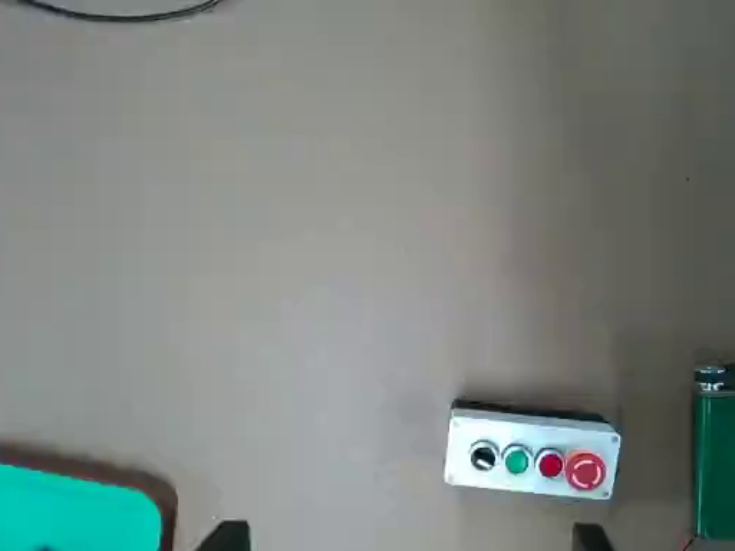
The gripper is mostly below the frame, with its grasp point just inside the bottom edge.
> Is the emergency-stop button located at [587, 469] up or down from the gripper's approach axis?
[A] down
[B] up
A
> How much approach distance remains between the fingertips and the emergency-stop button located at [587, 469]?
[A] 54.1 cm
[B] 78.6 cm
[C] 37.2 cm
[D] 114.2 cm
C
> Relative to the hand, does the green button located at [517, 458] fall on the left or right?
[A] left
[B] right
B
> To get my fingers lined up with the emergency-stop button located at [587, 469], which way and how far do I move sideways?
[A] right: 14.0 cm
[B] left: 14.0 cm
A
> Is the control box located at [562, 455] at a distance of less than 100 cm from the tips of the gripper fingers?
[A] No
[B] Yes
B
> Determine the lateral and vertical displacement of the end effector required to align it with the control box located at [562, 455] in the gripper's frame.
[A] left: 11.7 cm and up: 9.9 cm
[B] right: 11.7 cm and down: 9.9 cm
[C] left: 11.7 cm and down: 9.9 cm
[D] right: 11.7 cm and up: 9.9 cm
B
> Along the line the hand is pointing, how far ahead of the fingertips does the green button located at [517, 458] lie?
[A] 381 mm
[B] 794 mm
A
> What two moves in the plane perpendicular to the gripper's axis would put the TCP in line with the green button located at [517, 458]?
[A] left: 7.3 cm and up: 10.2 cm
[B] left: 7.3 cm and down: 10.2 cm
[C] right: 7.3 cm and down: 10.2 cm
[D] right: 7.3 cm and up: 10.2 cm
C
